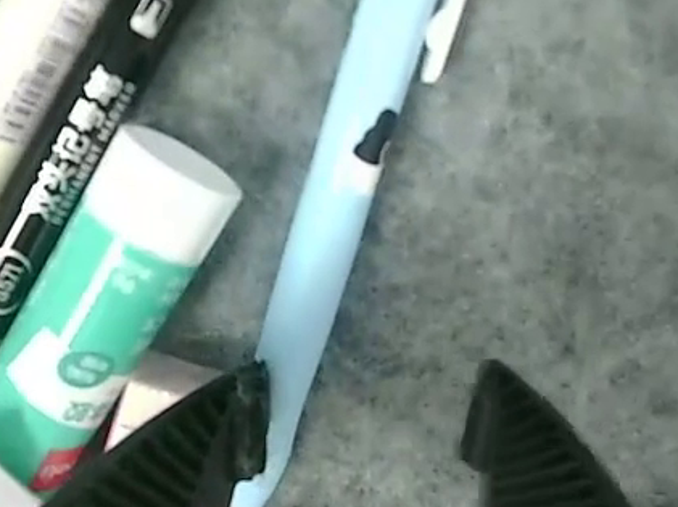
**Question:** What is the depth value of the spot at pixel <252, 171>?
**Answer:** 11.4 cm

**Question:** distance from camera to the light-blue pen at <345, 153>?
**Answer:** 10.7 cm

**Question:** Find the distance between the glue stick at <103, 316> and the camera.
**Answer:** 10.0 cm

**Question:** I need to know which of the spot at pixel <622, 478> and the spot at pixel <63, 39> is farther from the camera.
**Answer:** The spot at pixel <622, 478>

